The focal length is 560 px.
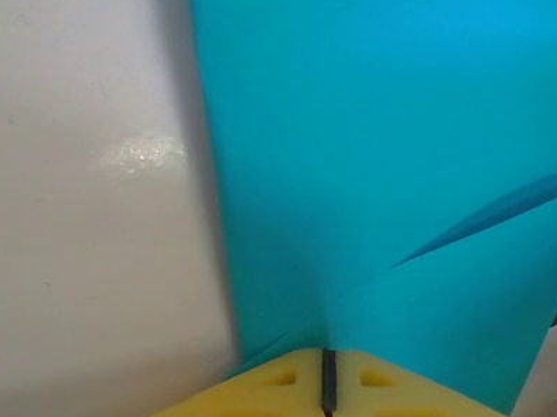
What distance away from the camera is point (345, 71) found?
9.2 cm

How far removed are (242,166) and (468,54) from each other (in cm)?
5.2

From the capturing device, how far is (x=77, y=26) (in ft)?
0.24

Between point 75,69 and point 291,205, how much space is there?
38mm

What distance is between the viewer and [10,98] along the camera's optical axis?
0.07 meters

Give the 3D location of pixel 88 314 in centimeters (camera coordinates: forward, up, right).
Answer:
(7.9, -1.4, -2.6)

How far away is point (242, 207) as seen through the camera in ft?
0.28

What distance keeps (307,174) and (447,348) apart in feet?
0.16

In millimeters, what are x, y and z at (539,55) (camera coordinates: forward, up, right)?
(113, 32, 56)

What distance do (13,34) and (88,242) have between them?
0.03m

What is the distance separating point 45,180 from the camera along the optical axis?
2.94 inches

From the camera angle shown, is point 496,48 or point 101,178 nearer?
point 101,178

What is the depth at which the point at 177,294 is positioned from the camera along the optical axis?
0.278ft

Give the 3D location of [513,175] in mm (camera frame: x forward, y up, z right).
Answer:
(113, 7, 49)

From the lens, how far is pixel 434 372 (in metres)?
0.11

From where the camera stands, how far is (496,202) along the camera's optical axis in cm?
11.2

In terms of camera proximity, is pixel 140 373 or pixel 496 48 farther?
pixel 496 48

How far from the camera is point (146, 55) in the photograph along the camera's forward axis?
0.08 metres

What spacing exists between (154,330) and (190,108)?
0.03 meters

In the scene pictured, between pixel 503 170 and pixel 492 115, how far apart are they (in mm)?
12
